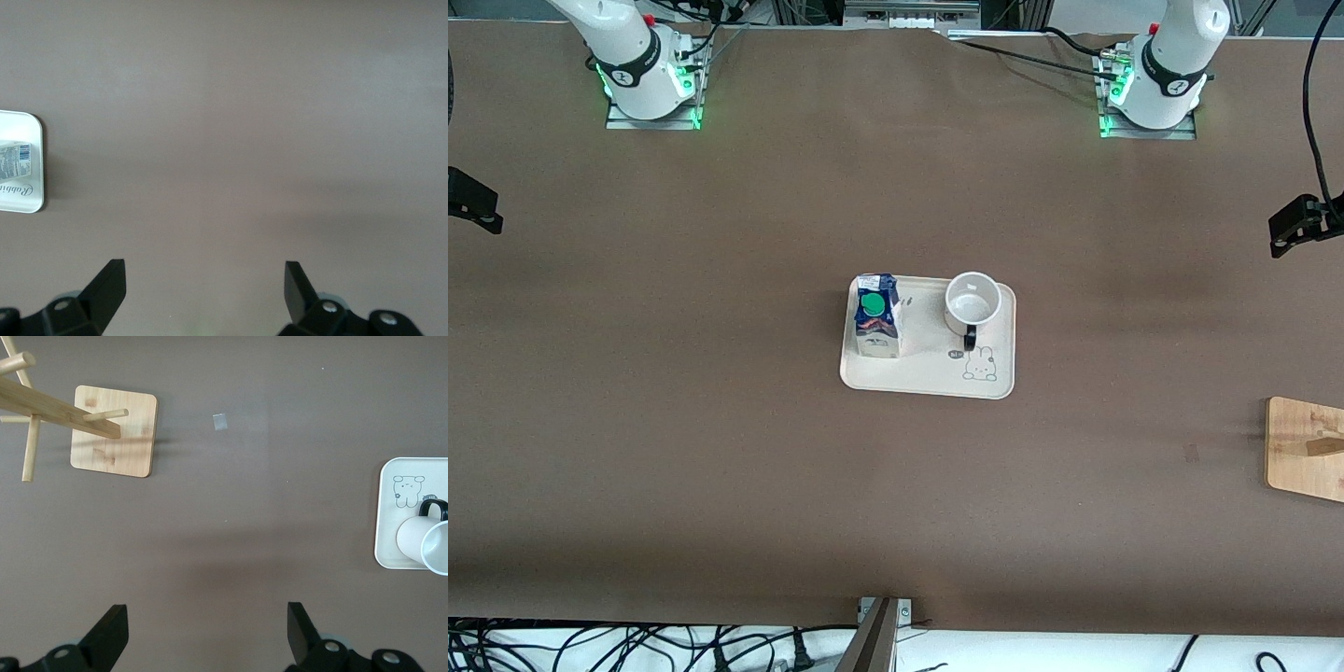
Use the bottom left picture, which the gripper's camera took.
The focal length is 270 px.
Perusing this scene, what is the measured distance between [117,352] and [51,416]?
0.256 metres

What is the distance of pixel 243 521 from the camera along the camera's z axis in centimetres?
54.9

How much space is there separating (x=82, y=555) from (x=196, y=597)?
258 millimetres

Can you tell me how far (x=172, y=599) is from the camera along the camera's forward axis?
57.5 centimetres

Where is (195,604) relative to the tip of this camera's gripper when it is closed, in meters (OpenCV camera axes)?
(-0.056, 0.144, 0.410)

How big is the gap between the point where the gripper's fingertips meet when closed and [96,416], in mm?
356

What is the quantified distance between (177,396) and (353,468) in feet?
1.218

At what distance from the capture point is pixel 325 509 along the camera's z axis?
1.769ft

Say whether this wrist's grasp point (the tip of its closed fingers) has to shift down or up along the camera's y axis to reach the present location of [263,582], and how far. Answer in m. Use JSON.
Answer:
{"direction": "down", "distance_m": 0.095}

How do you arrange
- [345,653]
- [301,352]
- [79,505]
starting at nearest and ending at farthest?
[345,653] < [301,352] < [79,505]

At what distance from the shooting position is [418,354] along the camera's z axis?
0.498m

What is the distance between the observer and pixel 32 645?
1.977ft

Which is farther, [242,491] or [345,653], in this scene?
[242,491]

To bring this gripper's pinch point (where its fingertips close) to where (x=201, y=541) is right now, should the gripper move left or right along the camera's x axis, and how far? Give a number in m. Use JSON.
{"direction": "left", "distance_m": 0.041}

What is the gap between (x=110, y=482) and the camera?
55.2 centimetres

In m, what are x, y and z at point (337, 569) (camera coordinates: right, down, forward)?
(0.226, 0.127, 0.551)

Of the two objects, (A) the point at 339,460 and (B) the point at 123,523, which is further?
(B) the point at 123,523

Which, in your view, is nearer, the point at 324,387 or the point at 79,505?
the point at 324,387

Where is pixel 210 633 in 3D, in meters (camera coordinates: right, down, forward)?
(-0.033, 0.272, 0.580)

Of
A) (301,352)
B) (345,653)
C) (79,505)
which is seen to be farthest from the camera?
(79,505)

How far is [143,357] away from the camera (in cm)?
52.1

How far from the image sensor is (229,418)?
0.527 m

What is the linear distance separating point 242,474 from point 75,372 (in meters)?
0.386

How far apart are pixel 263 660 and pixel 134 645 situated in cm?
28.3

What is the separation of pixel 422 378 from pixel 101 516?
680mm

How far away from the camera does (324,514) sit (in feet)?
1.772

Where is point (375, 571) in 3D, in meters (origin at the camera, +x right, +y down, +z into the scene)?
(0.306, 0.131, 0.548)
